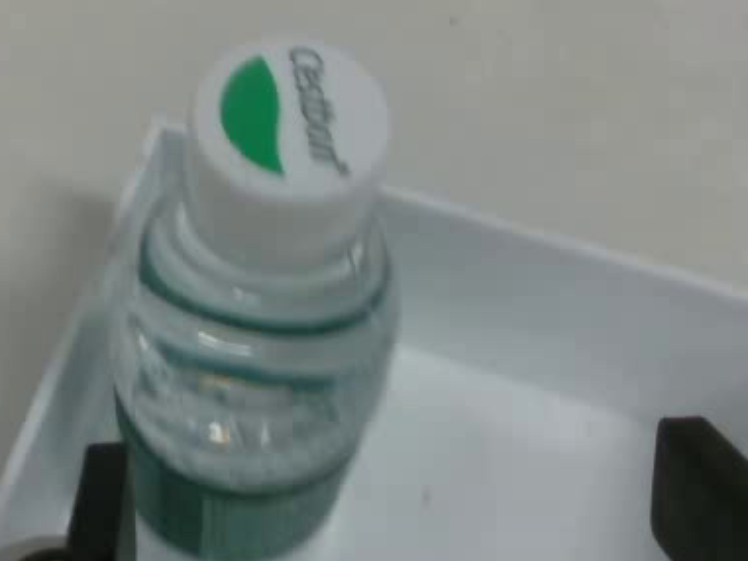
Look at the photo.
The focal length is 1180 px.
Judging by eye, the bottle is 21.1 centimetres from the camera.
The segment joining the smooth white plastic cap seen at column 287, row 120 and the tray seen at column 544, row 352 has a length of 18.8 centimetres.
The real-world width of the smooth white plastic cap is close to 3.1 centimetres.
Measured across, the bottle comes to 5.4 centimetres.
Checking the tray against the smooth white plastic cap, the one with less depth is the smooth white plastic cap.
